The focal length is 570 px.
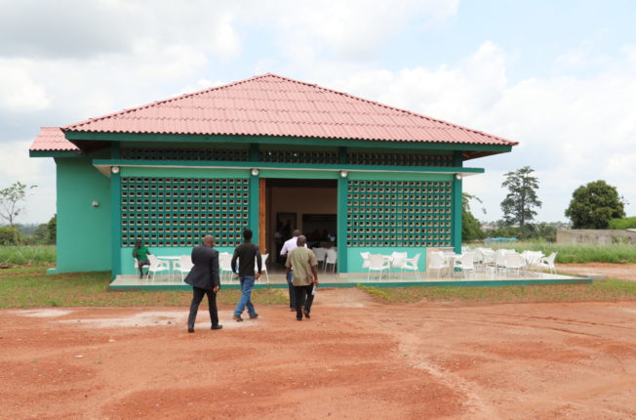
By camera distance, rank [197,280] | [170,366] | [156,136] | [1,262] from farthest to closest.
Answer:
[1,262]
[156,136]
[197,280]
[170,366]

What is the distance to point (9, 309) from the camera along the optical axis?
10.1 m

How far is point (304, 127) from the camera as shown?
13.7m

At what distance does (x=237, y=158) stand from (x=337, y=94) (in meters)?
4.53

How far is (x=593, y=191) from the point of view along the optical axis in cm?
4362

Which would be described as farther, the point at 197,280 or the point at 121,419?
the point at 197,280

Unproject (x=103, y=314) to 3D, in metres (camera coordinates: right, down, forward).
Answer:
(-3.64, 1.76, 9.61)

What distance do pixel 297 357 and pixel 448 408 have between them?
7.28ft

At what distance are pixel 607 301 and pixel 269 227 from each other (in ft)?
38.3

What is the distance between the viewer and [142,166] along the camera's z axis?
13008 mm

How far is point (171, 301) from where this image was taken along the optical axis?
35.5ft

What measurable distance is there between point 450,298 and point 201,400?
25.0 feet

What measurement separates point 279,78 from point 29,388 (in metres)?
13.1

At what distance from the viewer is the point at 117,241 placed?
42.6 feet

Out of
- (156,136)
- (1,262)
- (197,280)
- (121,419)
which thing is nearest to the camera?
(121,419)

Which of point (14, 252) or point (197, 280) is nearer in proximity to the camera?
point (197, 280)

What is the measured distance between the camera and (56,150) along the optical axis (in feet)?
52.3

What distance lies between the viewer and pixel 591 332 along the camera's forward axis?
8.37 meters

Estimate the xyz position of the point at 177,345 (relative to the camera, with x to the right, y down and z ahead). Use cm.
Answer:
(-178, 171, 716)

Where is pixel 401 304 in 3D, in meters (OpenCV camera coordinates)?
(1.64, 1.85, 11.12)

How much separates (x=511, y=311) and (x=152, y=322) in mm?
6307

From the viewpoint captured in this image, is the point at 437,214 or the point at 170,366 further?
the point at 437,214

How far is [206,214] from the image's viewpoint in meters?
13.4
